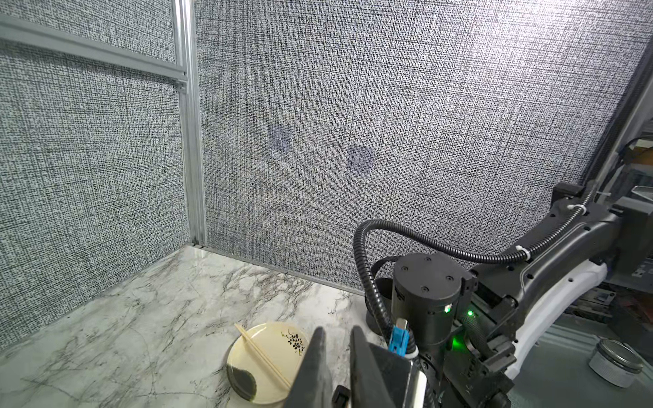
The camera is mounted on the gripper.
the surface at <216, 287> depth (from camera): 56 centimeters
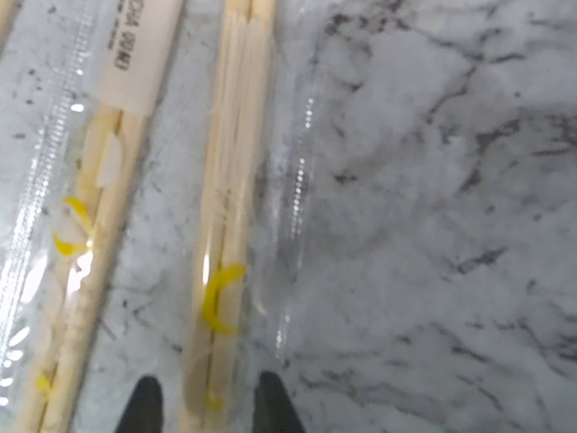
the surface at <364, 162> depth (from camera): 10 centimeters
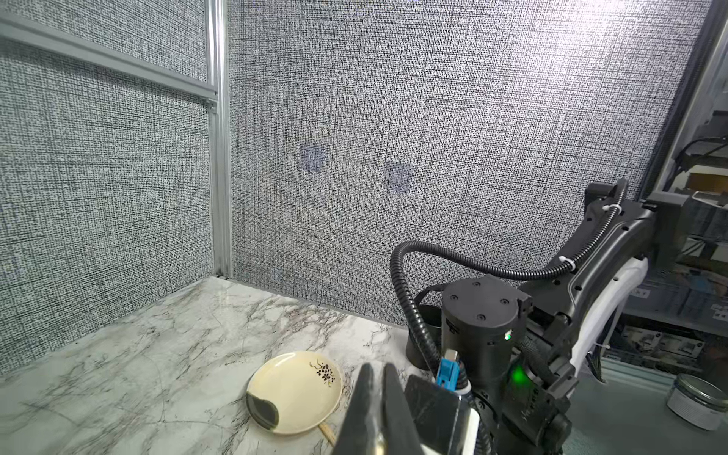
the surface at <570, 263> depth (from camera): 27 centimeters
